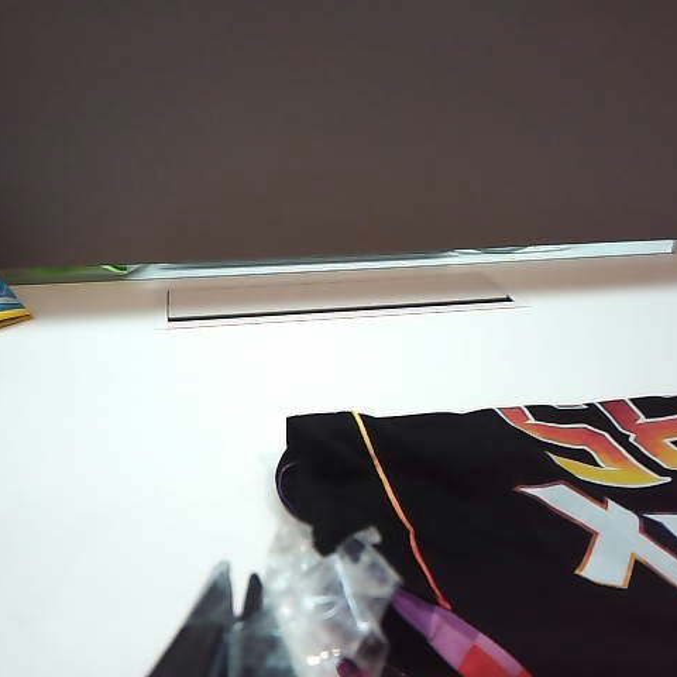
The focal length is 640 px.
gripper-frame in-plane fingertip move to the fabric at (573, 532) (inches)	right by 5.7; down by 6.3
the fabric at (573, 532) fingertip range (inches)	10.9
